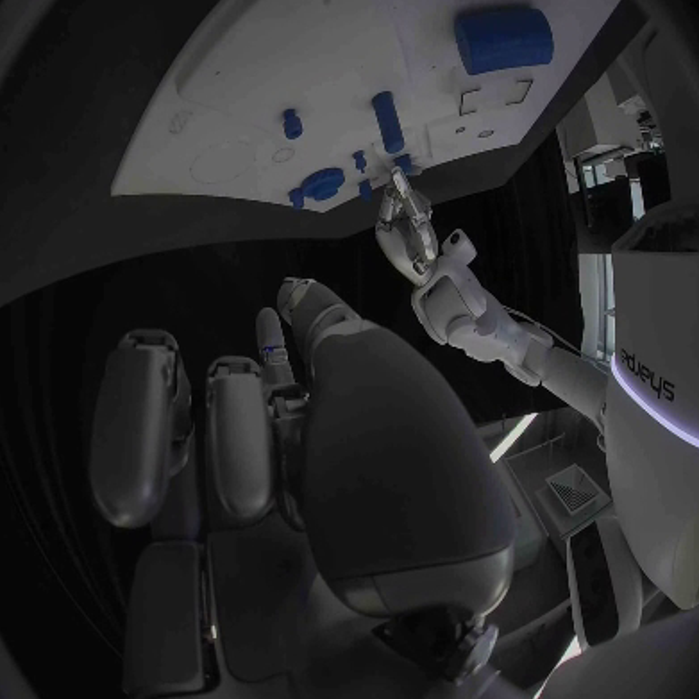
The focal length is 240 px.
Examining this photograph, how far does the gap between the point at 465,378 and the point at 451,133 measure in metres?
1.246

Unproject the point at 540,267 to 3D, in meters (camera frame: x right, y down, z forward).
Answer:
(1.128, -0.392, 1.140)

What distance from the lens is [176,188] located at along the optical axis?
6.81 inches

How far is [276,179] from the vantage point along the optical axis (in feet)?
0.842

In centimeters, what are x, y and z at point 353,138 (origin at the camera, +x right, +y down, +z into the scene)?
(0.7, -18.4, 22.6)

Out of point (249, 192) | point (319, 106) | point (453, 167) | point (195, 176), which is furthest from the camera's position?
point (453, 167)

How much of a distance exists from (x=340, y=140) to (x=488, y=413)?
5.120 ft

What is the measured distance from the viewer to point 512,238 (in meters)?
1.141

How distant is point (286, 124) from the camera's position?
0.448 ft

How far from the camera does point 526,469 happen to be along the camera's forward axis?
2.140 metres

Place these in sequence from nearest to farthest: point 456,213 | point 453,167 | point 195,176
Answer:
point 195,176, point 453,167, point 456,213

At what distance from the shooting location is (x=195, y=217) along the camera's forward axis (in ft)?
0.842

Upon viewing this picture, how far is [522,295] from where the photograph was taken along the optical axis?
120.4cm

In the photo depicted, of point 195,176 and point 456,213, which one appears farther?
point 456,213

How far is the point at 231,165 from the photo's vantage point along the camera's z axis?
18.8 cm

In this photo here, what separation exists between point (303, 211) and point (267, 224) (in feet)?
0.232

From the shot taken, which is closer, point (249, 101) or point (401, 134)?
point (249, 101)

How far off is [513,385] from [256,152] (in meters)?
1.590

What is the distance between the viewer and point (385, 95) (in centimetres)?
14.4

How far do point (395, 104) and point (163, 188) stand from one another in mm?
215

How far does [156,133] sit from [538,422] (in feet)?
10.658

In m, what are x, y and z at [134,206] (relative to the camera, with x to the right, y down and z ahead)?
(-0.208, -0.117, 0.161)
